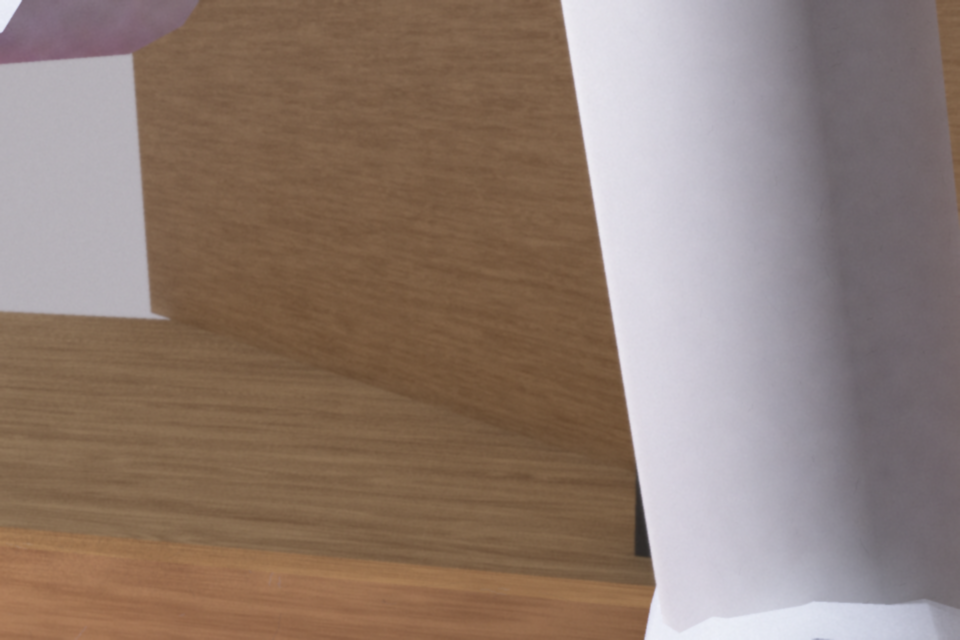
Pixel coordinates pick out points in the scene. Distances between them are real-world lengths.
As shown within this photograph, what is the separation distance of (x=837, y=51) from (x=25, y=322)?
16.680 feet

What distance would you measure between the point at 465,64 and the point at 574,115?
1.403 ft

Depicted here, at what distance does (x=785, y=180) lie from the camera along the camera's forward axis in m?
0.254

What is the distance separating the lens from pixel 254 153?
172.46 inches

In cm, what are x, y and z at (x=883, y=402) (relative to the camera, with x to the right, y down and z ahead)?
(8.2, 1.7, 26.3)

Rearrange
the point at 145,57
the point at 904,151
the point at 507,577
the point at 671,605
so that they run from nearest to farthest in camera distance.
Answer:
the point at 904,151 < the point at 671,605 < the point at 507,577 < the point at 145,57

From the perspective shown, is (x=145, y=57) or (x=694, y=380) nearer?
(x=694, y=380)

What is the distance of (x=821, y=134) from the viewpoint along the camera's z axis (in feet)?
0.824

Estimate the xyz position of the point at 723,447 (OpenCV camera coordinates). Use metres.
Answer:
(0.051, 0.027, 0.272)

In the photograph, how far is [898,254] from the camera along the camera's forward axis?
10.23 inches

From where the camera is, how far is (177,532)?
116.62 inches

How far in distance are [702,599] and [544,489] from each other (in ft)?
9.640

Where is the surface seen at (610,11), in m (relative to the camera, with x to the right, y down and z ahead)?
(0.027, -0.063, 0.263)

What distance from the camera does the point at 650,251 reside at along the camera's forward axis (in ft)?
0.894

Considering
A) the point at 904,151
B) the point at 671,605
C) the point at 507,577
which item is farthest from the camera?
the point at 507,577

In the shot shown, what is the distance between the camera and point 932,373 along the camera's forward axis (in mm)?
266

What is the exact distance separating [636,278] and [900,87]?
0.066 metres

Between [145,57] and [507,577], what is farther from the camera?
[145,57]

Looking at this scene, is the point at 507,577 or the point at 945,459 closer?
the point at 945,459

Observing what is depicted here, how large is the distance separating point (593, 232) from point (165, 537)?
4.203 feet

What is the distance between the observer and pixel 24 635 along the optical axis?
582mm

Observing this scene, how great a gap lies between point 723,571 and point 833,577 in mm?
23

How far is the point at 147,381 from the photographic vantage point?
417.7 centimetres
